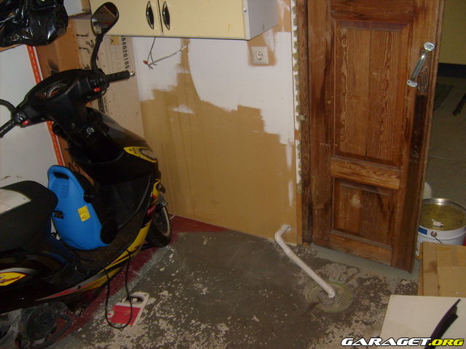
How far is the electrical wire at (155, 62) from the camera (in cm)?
241.9
